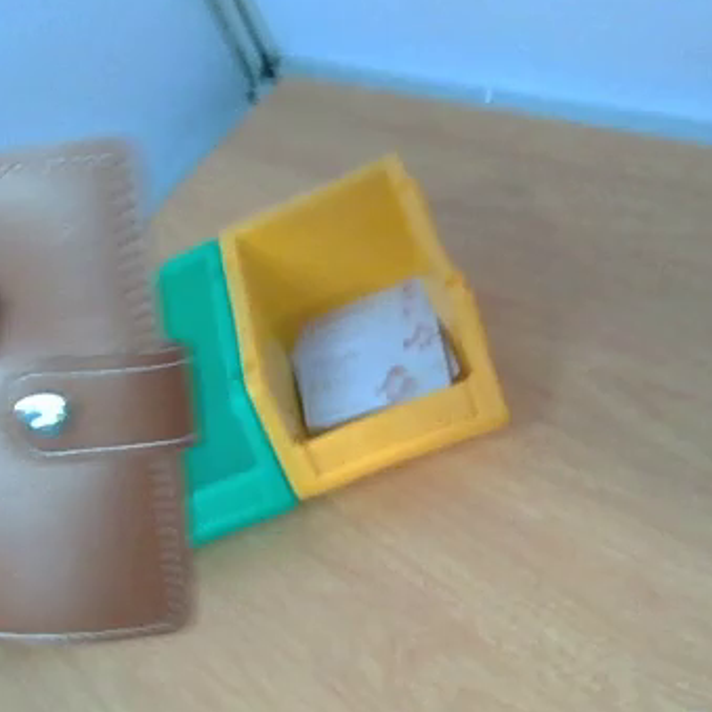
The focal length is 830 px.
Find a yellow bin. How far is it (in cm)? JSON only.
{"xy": [339, 244], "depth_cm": 51.6}
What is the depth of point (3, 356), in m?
0.17
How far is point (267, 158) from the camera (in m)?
0.68
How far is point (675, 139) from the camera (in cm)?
51.1
